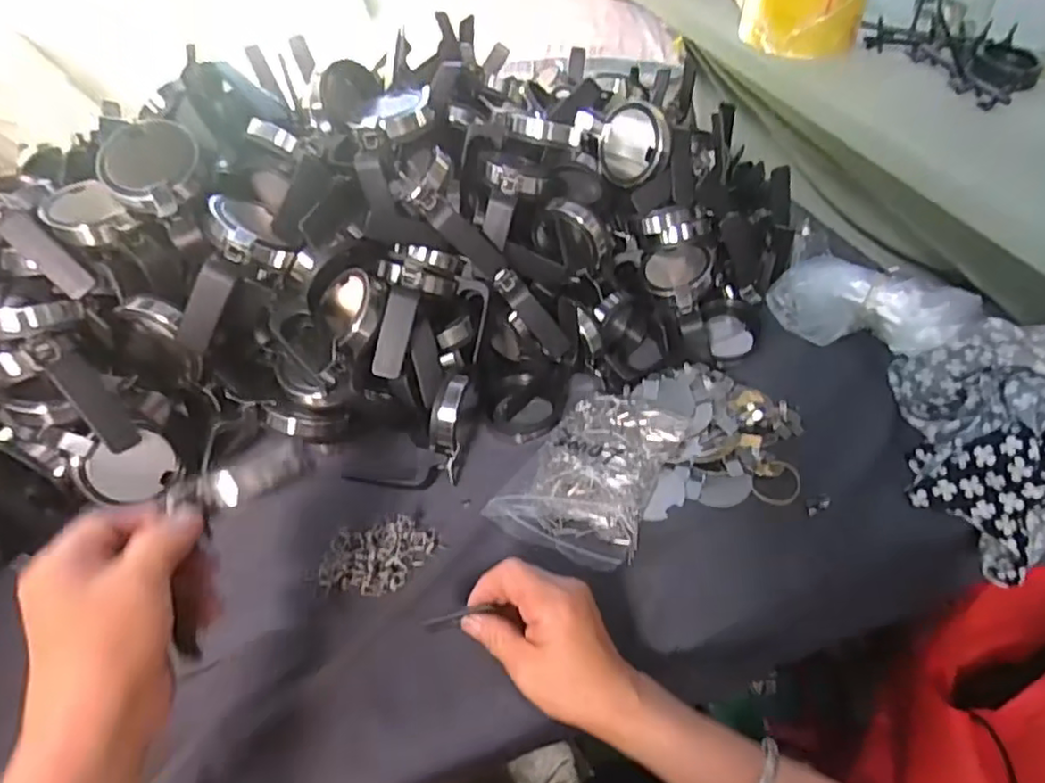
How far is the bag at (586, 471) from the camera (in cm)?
53.5
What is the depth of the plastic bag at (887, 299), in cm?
64.2
